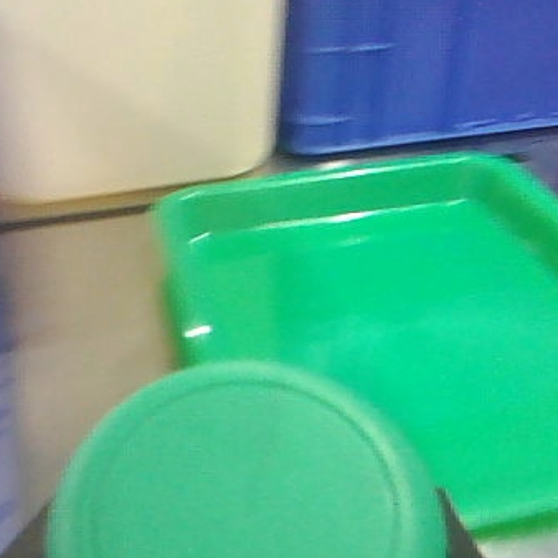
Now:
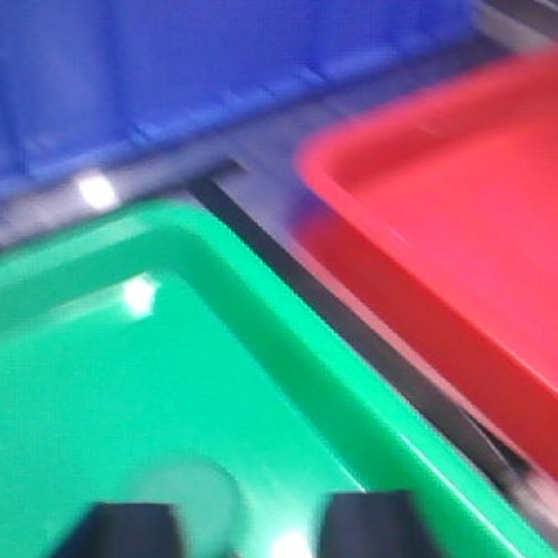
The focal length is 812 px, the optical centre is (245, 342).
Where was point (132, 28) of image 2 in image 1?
[470, 52]
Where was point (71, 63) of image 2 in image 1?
[425, 68]
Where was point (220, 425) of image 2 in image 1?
[492, 269]
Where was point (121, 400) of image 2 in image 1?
[427, 250]
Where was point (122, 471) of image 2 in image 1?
[424, 279]
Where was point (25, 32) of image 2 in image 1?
[403, 41]
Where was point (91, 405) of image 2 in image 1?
[407, 249]
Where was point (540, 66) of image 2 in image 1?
out of view
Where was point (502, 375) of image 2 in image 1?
out of view
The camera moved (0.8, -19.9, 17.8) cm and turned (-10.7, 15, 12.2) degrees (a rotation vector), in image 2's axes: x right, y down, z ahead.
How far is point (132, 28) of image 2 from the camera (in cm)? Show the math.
In image 1: (470, 52)
Lens distortion: small
Without the rotation = (470, 52) rotated by (10.7, -15, -12.2) degrees = (177, -144)
Shift in y = -144 - 28 = -172 px
Pixels from centre = -144 - 342 = -486 px
Depth = (focal length * move down - pixels from centre * move ahead) / shift = (812 * (-19.9) - (-486) * 17.8) / (-172) = (-16158.8 - (-8650.8)) / (-172) = -7508 / (-172) = 43.7 cm
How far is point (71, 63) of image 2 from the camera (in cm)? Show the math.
In image 1: (425, 68)
Lens distortion: small
Without the rotation = (425, 68) rotated by (10.7, -15, -12.2) degrees = (134, -121)
Shift in y = -121 - 63 = -184 px
Pixels from centre = -121 - 342 = -463 px
Depth = (focal length * move down - pixels from centre * move ahead) / shift = (812 * (-19.9) - (-463) * 17.8) / (-184) = (-16158.8 - (-8241.4)) / (-184) = -7917.4 / (-184) = 43.0 cm
